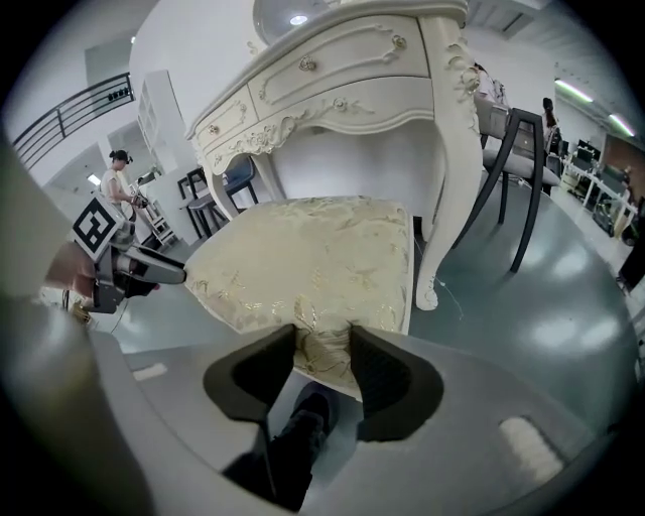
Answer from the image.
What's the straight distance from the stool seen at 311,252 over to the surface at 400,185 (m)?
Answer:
About 0.696 metres
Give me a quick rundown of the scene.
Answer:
The gripper is up against an upholstered seat in front of an ornate white vanity with carved trim and curved legs. Around it is a bright indoor space with a shiny grey-green floor, other chairs and people in the background. A second gripper with a black and white square marker is visible on the left.
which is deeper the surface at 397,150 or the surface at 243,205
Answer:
The surface at 243,205
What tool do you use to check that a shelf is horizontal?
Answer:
A spirit level.
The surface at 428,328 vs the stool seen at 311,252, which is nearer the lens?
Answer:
The stool seen at 311,252
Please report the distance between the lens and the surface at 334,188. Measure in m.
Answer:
About 0.815 metres
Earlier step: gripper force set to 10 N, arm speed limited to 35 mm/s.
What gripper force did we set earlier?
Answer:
The gripper force was set to 10 N.
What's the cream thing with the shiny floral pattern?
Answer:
It's the padded seat of a chair or stool.
